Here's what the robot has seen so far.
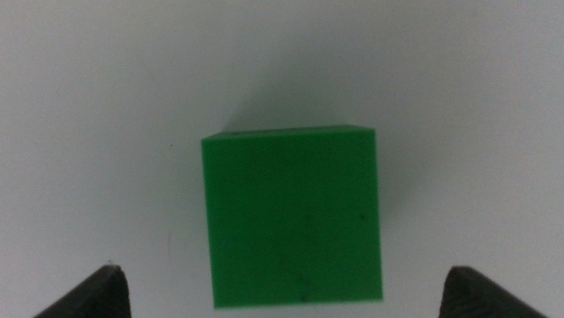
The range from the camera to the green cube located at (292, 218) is 5.8 inches.
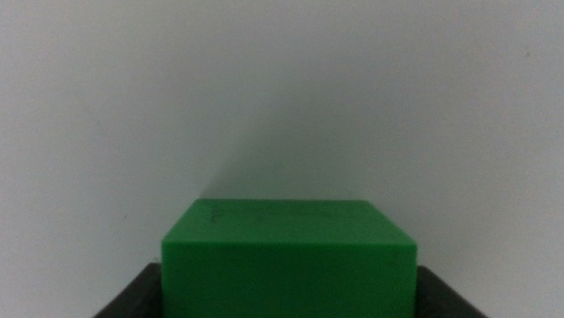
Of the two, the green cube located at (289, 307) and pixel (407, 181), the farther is pixel (407, 181).
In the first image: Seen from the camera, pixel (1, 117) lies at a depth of 7.4 inches.
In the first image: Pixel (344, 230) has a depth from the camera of 5.8 inches.
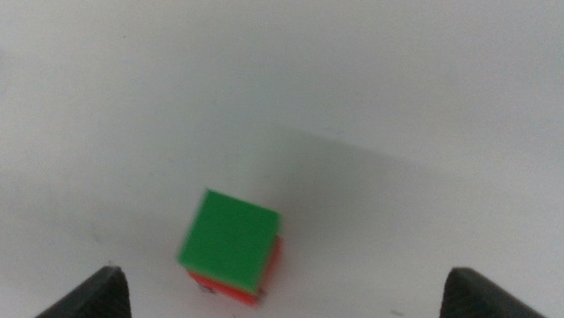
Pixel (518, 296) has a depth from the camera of 15.4 inches.
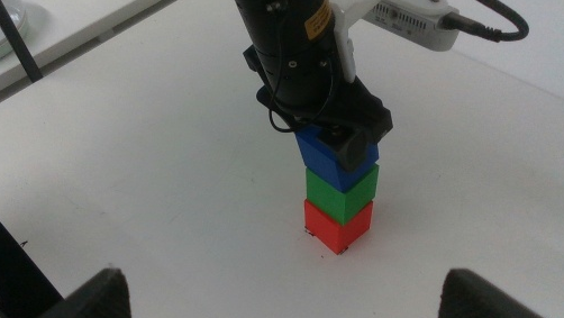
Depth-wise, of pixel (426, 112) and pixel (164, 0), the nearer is pixel (426, 112).
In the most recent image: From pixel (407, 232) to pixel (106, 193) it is 13.7 inches.
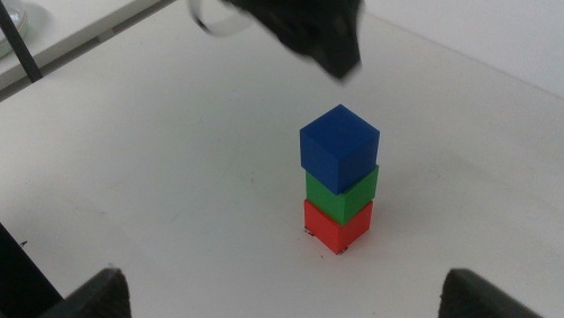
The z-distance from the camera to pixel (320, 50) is 12.5 inches.
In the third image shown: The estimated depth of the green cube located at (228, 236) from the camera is 11.7 inches.
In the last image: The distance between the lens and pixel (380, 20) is 30.8 inches.
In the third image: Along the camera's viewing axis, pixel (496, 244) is 15.9 inches out.
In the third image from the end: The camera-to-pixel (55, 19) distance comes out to 18.4 inches.
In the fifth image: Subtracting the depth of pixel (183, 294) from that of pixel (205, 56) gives 9.2 inches.
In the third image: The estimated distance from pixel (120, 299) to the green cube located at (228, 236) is 7.5 inches.
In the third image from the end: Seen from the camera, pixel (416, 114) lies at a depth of 17.3 inches.
